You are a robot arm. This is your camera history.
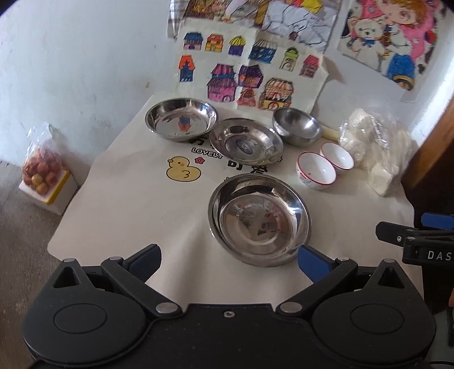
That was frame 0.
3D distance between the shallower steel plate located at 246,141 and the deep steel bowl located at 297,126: 5.4 inches
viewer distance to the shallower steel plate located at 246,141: 18.4 inches
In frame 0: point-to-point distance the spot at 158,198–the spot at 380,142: 18.6 inches
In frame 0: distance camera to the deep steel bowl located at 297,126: 19.0 inches
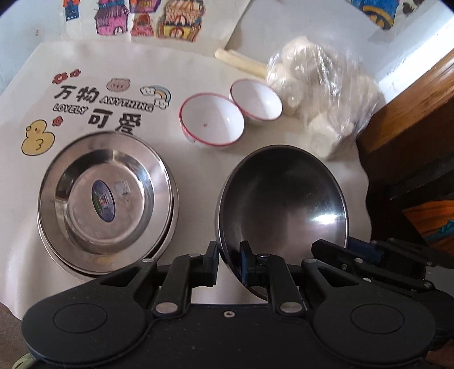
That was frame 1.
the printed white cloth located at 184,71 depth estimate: 12.6 inches
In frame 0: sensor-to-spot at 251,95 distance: 19.9 inches
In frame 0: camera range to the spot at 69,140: 29.2 inches
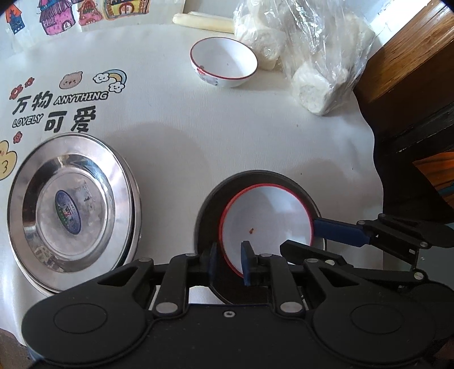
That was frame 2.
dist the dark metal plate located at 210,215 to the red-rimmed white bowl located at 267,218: 2.1 inches
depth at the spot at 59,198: 6.8 inches
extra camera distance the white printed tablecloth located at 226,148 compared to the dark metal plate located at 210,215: 3.1 inches
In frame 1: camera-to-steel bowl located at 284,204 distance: 6.8 inches
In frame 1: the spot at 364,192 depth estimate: 14.5 inches
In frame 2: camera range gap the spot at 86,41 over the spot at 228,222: 2.3 inches
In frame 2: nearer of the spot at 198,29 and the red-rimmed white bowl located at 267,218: the red-rimmed white bowl located at 267,218
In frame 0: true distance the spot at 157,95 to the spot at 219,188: 14.9 inches
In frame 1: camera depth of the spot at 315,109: 11.8 inches
